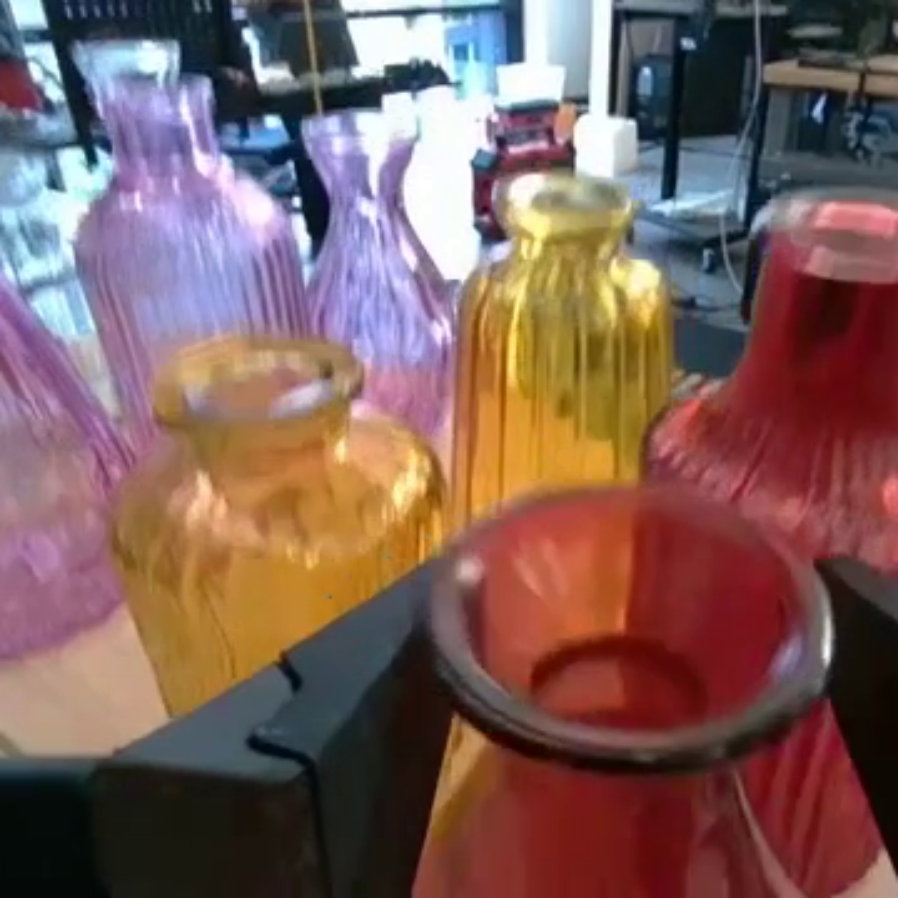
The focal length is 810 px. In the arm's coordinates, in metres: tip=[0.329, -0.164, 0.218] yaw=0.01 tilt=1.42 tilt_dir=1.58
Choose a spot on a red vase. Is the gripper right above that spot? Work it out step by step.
Red vase: pixel (624, 687)
Going straight down, the gripper lands at: (647, 589)
Offset right in the image ≈ -0.004 m
Offset up in the image ≈ -0.016 m
Image right, in the arm's axes = (cos(yaw), sin(yaw)) = (cos(0.01), sin(0.01)) = (1.000, 0.010)
Image up, in the arm's axes = (-sin(yaw), cos(yaw)) = (-0.010, 1.000)
Move = offset right × image right + offset up × image up = -0.004 × (1.000, 0.010) + (-0.016) × (-0.010, 1.000) = (-0.004, -0.016) m
Goal = tip + move = (0.329, -0.164) + (-0.004, -0.016) = (0.325, -0.180) m
Distance to move = √((-0.004)² + (-0.016)²) = 0.016 m
Lined up (within 0.02 m)? 0.016 < 0.02, so yes
